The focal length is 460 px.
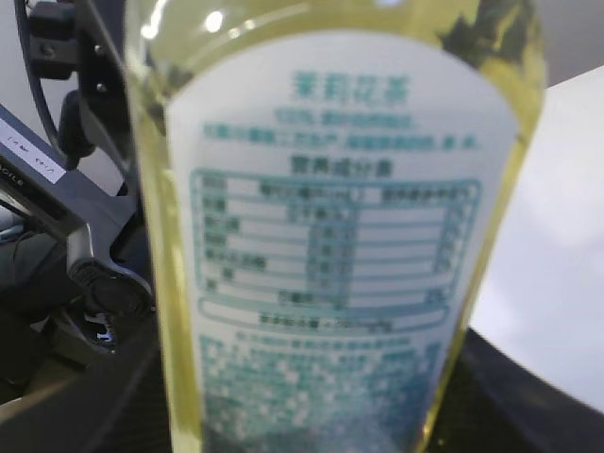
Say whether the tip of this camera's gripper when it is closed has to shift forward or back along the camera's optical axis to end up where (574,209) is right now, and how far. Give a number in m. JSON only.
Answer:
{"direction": "forward", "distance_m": 0.376}

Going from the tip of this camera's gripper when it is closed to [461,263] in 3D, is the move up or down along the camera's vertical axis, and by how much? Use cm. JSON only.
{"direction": "up", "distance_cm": 1.8}

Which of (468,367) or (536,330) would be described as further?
(536,330)

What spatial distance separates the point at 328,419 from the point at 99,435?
34mm

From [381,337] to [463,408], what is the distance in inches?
1.14

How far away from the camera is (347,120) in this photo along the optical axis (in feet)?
0.170

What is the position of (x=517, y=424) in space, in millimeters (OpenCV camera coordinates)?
(30, 30, 66)

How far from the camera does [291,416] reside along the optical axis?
0.075 metres

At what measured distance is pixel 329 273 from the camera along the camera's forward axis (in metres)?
0.061

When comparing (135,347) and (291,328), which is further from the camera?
(135,347)

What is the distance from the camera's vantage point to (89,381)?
0.255 ft

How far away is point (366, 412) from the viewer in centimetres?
7.6

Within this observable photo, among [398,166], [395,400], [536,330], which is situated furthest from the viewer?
[536,330]

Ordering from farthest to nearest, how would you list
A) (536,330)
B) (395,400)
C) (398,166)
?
(536,330) → (395,400) → (398,166)

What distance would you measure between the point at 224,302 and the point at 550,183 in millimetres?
565

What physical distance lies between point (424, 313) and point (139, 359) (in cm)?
5.2

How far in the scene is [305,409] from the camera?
0.244ft

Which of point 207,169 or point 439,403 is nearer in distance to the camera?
point 207,169

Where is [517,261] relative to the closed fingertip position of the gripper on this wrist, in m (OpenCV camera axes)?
(0.220, 0.029, 0.358)

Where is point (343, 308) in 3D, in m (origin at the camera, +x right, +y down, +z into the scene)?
(0.005, 0.014, 0.064)

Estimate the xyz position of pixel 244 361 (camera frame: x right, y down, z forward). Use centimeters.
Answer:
(-0.9, 2.3, 7.0)

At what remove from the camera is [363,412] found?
7.6 cm

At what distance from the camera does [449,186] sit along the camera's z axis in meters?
0.059

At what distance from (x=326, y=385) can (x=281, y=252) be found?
2.6 centimetres

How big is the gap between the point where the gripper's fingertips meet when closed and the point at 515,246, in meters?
0.437

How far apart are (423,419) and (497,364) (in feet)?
0.055

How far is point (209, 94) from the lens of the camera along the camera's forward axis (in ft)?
0.170
